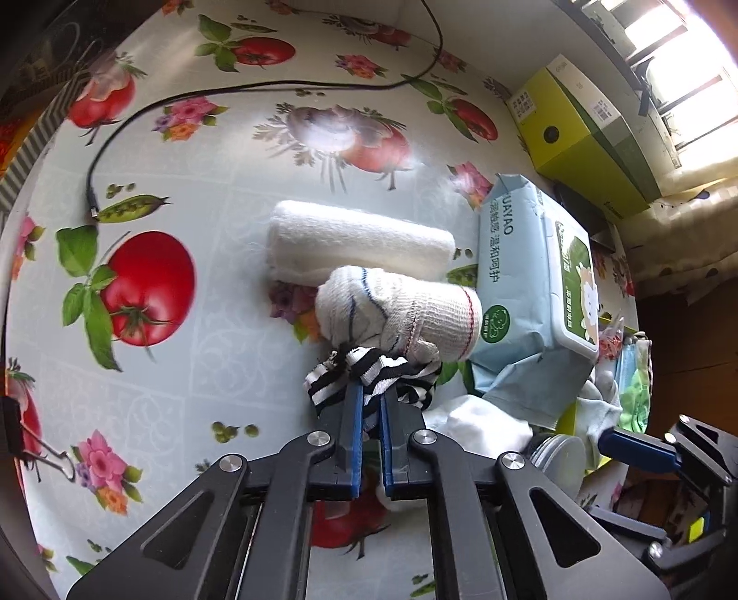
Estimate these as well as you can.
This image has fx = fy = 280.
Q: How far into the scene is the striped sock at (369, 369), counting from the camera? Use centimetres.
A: It's 11.2 centimetres away.
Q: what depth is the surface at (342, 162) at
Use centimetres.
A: Looks like 18.2 centimetres.
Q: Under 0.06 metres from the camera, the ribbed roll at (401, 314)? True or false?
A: false
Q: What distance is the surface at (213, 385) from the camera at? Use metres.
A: 0.131 metres.
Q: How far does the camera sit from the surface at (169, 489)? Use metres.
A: I'd estimate 0.108 metres.
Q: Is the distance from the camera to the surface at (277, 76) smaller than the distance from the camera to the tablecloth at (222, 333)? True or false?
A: false
